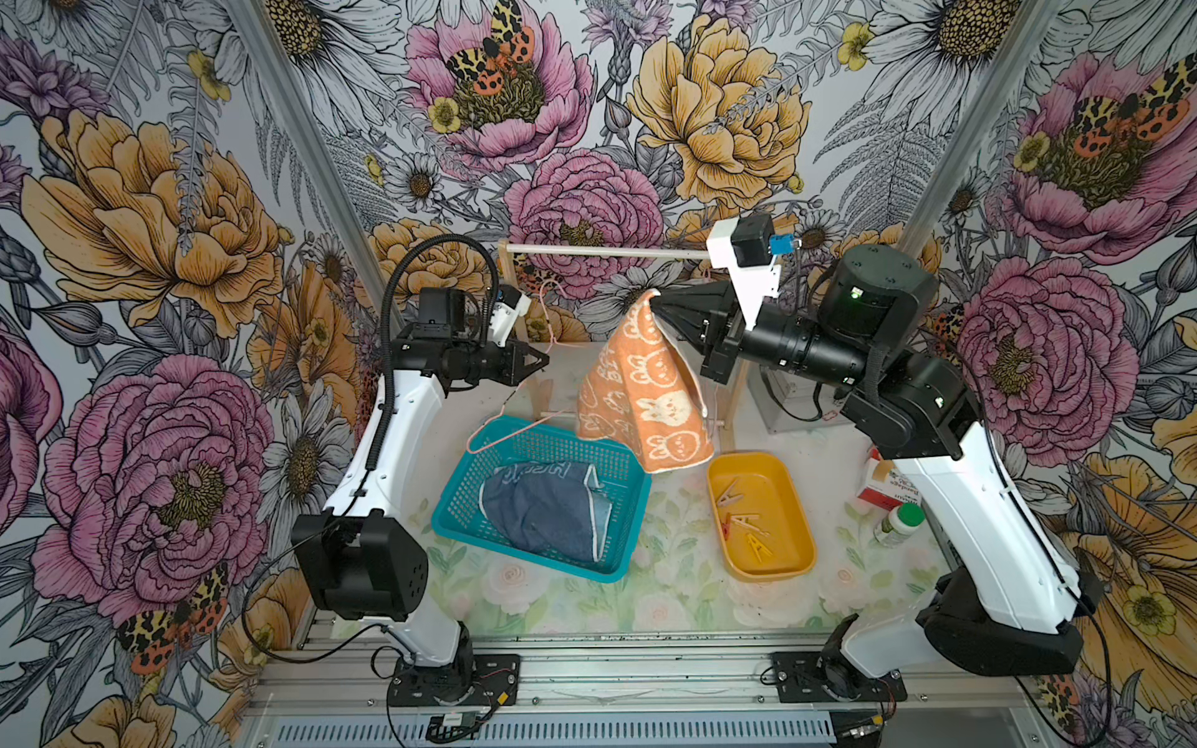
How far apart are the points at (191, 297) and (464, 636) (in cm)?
59.8
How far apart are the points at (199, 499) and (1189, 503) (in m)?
1.248
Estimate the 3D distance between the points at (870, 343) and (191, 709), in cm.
93.8
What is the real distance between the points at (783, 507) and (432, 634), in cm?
66.4
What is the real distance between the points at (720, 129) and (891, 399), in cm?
70.1
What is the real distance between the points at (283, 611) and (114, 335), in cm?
52.1
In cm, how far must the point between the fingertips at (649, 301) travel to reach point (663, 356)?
6.4
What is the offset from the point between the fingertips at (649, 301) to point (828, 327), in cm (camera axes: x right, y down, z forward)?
14.0, 3.8, -8.9
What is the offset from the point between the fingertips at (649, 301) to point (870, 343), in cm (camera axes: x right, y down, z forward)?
16.9, 5.2, -9.9
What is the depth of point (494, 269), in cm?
67.0
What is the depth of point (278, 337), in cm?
79.9
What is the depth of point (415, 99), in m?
0.832
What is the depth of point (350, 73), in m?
0.801
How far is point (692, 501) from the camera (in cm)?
95.9
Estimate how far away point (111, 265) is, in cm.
53.5
